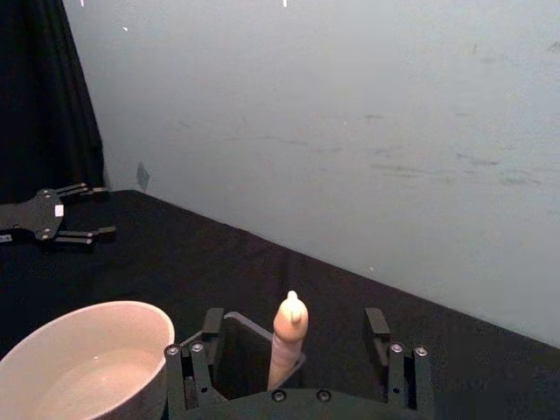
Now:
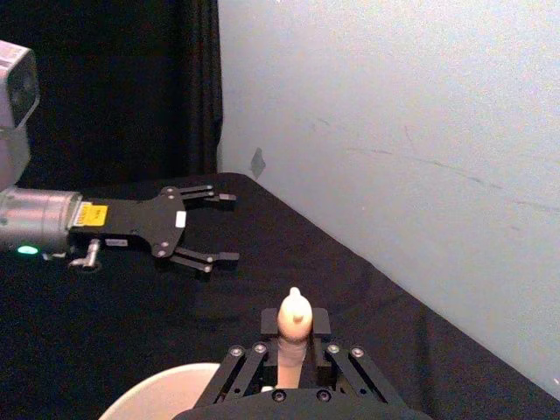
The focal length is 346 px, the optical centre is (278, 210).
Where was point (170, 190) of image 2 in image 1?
[46, 191]
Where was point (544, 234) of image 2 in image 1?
[339, 169]
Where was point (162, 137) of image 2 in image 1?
[41, 170]
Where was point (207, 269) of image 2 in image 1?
[89, 241]
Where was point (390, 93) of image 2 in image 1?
[225, 90]
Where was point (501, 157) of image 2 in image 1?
[303, 122]
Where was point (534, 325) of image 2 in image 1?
[352, 236]
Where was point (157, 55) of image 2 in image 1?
[18, 89]
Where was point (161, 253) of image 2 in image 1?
[44, 236]
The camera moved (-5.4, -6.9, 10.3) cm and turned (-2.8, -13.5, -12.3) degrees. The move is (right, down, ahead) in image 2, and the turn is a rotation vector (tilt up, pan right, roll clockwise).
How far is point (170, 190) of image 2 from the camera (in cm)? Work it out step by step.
Same point in image 1: (46, 191)
Lens distortion: small
With the camera's turn undone = (46, 191) rotated by (2.8, 13.5, 12.3) degrees = (158, 141)
Shift in y = 141 - 190 = -49 px
Pixels from centre = 141 - 210 = -69 px
Depth = (focal length · move down - pixels from centre · move ahead) / shift = (346 · (-6.9) - (-69) · 10.3) / (-49) = (-2387.4 - (-710.7)) / (-49) = -1676.7 / (-49) = 34.2 cm
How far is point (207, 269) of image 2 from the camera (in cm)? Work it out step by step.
Same point in image 1: (89, 241)
Lens distortion: small
With the camera's turn undone = (89, 241) rotated by (2.8, 13.5, 12.3) degrees = (184, 193)
Shift in y = 193 - 269 = -76 px
Pixels from centre = 193 - 210 = -17 px
Depth = (focal length · move down - pixels from centre · move ahead) / shift = (346 · (-6.9) - (-17) · 10.3) / (-76) = (-2387.4 - (-175.1)) / (-76) = -2212.3 / (-76) = 29.1 cm
